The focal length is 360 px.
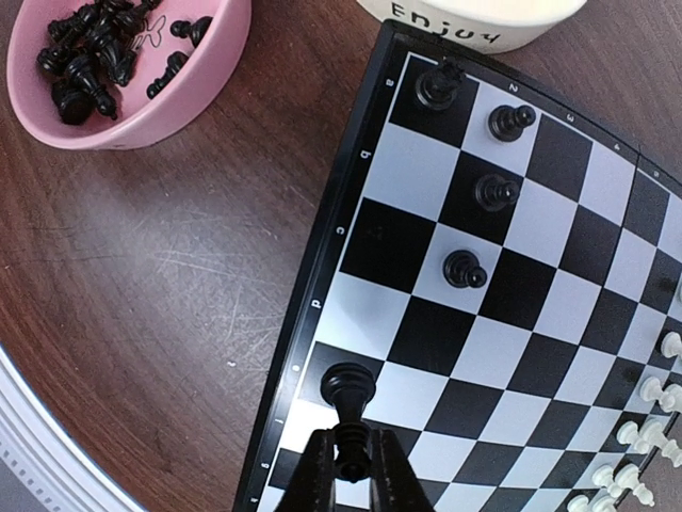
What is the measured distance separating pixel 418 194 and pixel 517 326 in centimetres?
7.6

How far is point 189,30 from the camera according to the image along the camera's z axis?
129mm

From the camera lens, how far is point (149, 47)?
0.135 m

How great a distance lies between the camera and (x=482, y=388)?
0.510ft

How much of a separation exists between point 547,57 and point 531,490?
0.809 ft

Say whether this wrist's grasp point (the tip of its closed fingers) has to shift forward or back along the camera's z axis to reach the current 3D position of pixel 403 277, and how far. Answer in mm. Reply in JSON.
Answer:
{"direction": "forward", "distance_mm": 54}

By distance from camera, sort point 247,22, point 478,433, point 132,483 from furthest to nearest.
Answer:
point 132,483
point 478,433
point 247,22

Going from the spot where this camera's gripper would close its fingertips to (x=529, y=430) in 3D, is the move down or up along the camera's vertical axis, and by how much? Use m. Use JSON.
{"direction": "down", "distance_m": 0.040}

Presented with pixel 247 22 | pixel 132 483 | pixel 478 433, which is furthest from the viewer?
pixel 132 483

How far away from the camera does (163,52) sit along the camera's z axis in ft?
0.445

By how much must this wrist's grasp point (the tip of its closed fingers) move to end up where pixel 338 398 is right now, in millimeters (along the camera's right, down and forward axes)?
(-4, -8, 17)

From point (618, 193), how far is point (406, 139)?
4.38 inches

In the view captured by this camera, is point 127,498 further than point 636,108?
Yes

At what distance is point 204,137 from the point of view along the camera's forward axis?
6.02 inches

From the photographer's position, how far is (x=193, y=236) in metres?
0.160

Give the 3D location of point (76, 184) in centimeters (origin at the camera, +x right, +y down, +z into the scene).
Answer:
(-14.6, -3.7, 15.5)

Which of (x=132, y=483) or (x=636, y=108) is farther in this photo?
(x=132, y=483)

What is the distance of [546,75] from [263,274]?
0.561 feet

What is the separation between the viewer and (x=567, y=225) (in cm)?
14.4

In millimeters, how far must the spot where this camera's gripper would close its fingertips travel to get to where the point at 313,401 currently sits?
67

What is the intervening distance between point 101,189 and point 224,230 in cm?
7.4

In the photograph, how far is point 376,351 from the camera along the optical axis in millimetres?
152

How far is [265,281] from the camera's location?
0.537ft

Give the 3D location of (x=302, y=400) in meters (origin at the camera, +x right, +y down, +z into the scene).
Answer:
(-0.020, 0.067, 0.156)

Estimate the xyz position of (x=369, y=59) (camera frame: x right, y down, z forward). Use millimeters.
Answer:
(10, -88, 148)

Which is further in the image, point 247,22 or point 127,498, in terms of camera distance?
point 127,498

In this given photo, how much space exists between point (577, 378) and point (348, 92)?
0.182m
